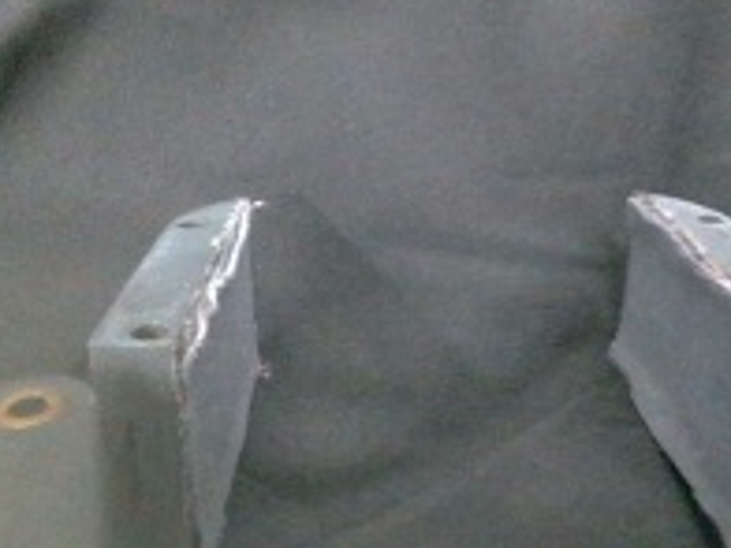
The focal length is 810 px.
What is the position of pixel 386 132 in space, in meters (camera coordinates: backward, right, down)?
(-0.146, 0.004, -0.026)

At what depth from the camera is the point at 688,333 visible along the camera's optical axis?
0.291 feet

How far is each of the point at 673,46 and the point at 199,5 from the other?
0.09 m

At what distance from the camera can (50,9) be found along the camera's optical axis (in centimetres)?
16.2

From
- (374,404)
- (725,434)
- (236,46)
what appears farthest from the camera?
(236,46)

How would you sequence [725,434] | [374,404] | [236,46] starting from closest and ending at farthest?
[725,434], [374,404], [236,46]

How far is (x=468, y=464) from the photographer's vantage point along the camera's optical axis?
11.3cm

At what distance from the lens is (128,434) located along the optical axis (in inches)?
2.78

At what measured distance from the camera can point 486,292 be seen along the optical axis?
0.13 m

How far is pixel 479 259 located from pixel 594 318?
0.02 m

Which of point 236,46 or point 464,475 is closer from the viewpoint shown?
point 464,475

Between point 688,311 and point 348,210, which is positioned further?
point 348,210

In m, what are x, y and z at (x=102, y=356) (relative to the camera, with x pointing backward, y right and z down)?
(-0.069, -0.022, 0.007)

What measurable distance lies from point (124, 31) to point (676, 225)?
0.12 m

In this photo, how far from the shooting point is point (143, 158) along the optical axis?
0.507 feet

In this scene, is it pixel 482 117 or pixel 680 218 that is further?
pixel 482 117

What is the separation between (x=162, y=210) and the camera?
14.8 centimetres

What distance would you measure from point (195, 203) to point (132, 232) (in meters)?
0.01

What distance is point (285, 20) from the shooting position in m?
0.16

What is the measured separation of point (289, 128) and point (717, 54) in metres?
0.08

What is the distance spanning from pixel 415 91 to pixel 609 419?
70 millimetres

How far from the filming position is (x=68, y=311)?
0.14m

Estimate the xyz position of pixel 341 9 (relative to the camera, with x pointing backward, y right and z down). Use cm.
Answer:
(-16.0, -0.5, -5.4)
